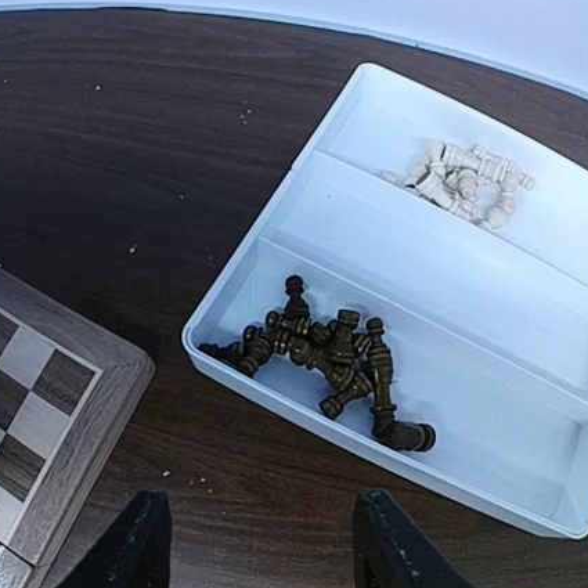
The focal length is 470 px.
Prompt: Is the gripper to the left of the white tray at column 511, row 323 in the image?
Response: yep

Prompt: I need the approach-axis distance from the fingertips to the checkered board at column 8, row 403. (in inches)
Response: 5.0 inches

Prompt: left/right distance from the fingertips to the checkered board at column 8, row 403
(in inches)
Response: 5.8 inches left

